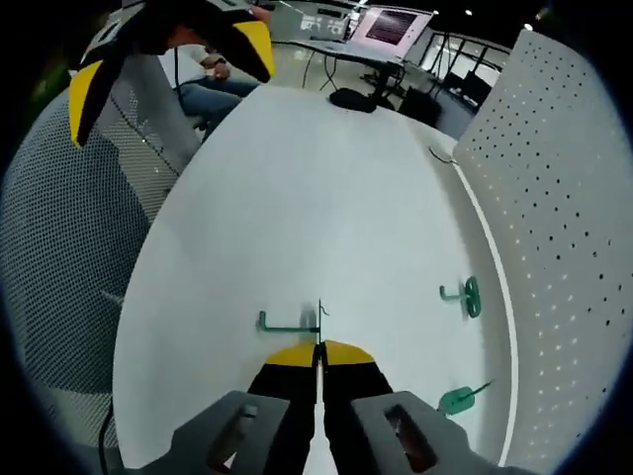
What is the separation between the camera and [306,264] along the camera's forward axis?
16.9 centimetres

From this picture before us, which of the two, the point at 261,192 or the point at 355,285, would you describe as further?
the point at 261,192

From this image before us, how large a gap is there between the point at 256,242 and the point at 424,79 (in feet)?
10.331

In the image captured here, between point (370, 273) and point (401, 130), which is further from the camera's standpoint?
point (401, 130)

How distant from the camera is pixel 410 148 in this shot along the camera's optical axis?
1.048 feet

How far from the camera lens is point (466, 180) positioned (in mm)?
317

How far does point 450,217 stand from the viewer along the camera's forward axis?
0.801ft

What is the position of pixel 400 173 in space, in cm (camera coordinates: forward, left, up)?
(26.6, -11.2, 10.0)

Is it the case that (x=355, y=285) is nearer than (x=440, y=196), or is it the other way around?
(x=355, y=285)

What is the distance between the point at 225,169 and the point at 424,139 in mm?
395

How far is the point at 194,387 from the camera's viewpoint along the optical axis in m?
0.101

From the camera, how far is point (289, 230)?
0.183m

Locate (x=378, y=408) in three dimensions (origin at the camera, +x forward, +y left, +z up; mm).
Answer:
(48, -18, -50)

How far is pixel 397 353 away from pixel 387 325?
2.6 cm

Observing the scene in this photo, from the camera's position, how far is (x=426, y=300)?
0.569 ft

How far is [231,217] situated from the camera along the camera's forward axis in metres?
0.178

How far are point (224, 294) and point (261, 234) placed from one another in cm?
6.1
